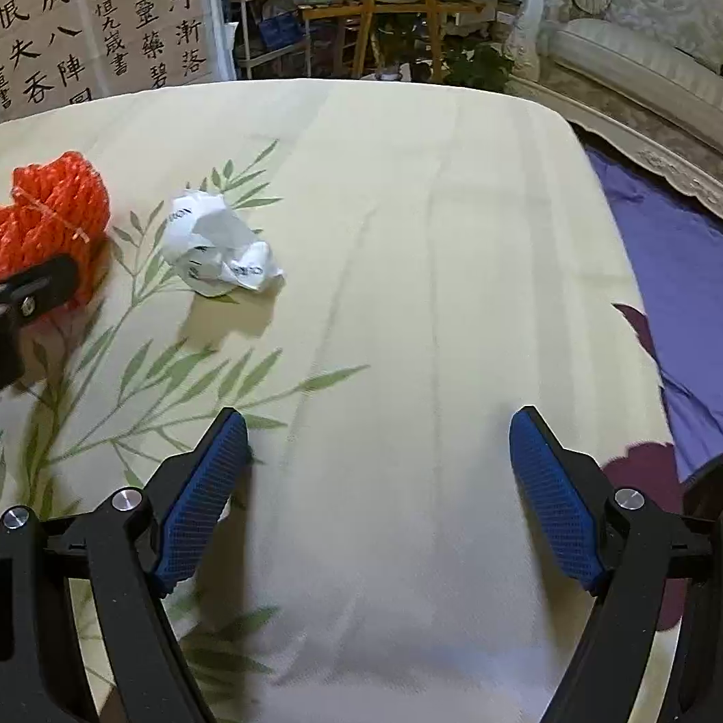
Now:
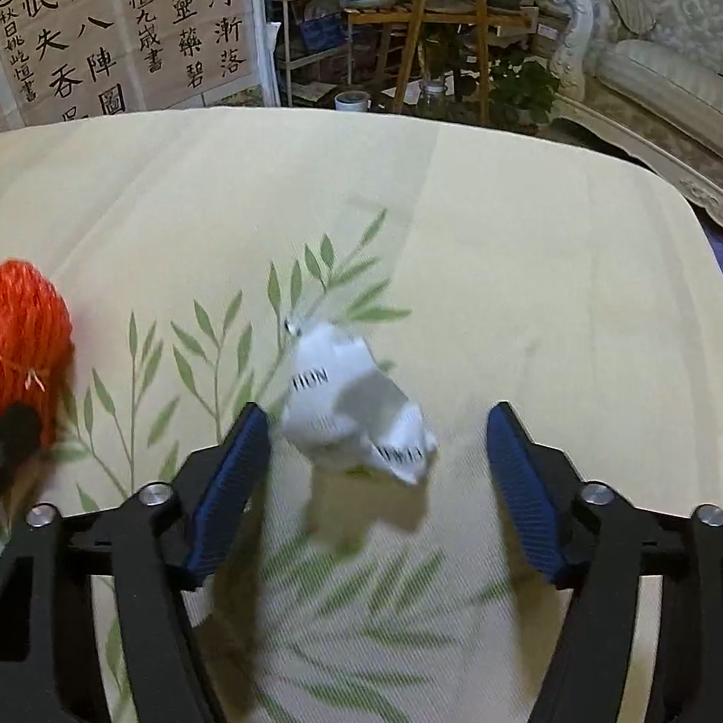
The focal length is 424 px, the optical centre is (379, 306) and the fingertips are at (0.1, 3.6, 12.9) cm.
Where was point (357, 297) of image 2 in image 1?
[243, 194]
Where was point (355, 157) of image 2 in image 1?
[262, 109]
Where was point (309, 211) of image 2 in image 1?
[220, 147]
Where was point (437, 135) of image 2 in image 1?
[332, 88]
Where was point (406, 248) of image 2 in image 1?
[287, 162]
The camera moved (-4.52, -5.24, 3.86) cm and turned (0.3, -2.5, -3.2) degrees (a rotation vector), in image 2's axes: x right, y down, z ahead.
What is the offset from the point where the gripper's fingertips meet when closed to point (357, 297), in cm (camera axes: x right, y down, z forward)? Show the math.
Same point in image 1: (243, 194)
Lens distortion: too large to triangulate
Depth ~ 15.4 cm
Right of the camera = (x - centre x) * depth / focal length = (357 - 379) * 15.4 / 424 = -0.8 cm
Down from the camera = (y - centre y) * depth / focal length = (297 - 306) * 15.4 / 424 = -0.3 cm
From the fingertips = (right, down, depth) - fingertips = (-0.8, -0.3, 15.4) - (0.1, 3.6, 12.9) = (-0.9, -3.9, 2.5) cm
Is that point where the fingertips would close? no
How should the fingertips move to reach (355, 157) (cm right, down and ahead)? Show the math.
Same point in image 1: (262, 109)
Lens distortion: too large to triangulate
Depth ~ 21.2 cm
Right of the camera ~ -1.2 cm
Down from the camera ~ -7.8 cm
From the fingertips = (right, down, depth) - fingertips = (-1.2, -7.8, 21.2) - (0.1, 3.6, 12.9) = (-1.3, -11.4, 8.3) cm
Is that point where the fingertips would close? no
